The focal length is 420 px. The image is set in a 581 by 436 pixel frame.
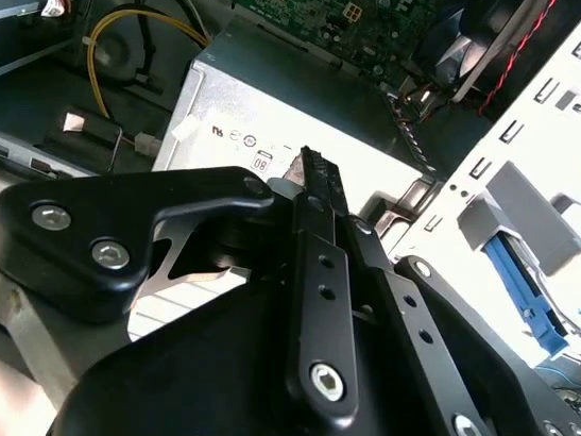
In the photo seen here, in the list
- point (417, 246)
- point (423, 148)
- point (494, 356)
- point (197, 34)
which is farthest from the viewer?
point (197, 34)

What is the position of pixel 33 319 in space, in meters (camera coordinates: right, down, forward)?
(-0.043, 0.017, 0.069)

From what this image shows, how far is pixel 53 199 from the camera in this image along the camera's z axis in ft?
0.25

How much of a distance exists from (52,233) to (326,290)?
0.05m

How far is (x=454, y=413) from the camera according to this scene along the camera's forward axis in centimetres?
6.6

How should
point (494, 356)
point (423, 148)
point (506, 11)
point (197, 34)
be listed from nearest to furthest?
point (494, 356), point (506, 11), point (423, 148), point (197, 34)

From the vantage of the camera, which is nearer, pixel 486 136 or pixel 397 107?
pixel 486 136

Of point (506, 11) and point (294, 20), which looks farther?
point (294, 20)

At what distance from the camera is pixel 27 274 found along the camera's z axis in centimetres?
7.0

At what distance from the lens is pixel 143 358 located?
0.06 m

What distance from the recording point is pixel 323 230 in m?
0.11

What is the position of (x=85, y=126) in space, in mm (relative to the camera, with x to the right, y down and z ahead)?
(-109, -49, 219)

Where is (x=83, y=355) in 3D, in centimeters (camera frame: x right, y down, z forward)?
(-3.2, 2.2, 6.6)

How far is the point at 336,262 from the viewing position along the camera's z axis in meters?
0.09

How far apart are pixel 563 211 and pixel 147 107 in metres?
0.39

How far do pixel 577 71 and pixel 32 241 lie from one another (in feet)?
0.69

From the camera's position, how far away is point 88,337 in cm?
6.8

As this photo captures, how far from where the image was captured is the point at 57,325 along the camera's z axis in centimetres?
6.8

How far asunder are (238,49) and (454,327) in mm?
200

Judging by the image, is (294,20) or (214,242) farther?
(294,20)

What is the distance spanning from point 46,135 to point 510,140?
232 mm

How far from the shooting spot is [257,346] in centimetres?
7.4

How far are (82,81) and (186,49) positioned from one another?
0.09 m
